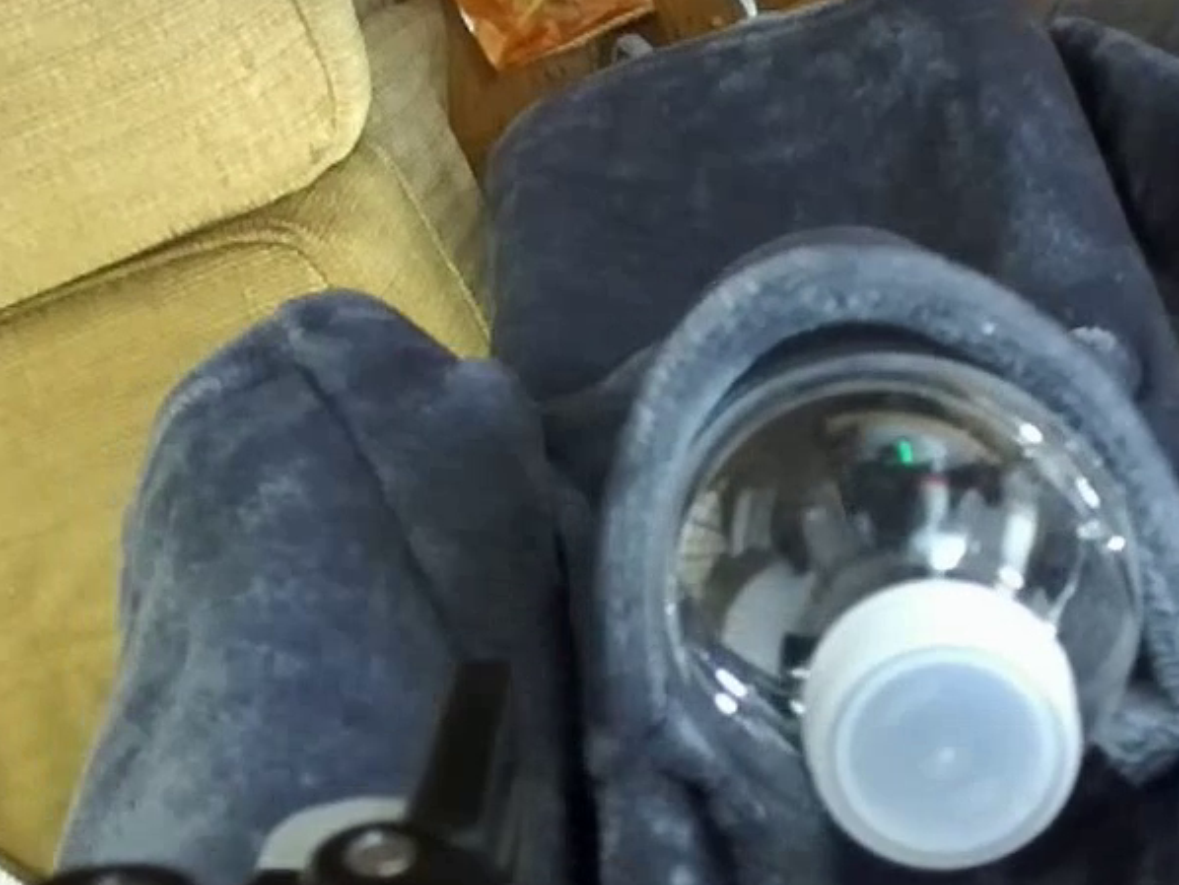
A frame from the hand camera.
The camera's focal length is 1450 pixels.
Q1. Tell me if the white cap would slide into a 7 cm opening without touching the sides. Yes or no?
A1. yes

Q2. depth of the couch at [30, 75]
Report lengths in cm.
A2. approx. 68.0 cm

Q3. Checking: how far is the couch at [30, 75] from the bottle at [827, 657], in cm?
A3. approx. 65.6 cm

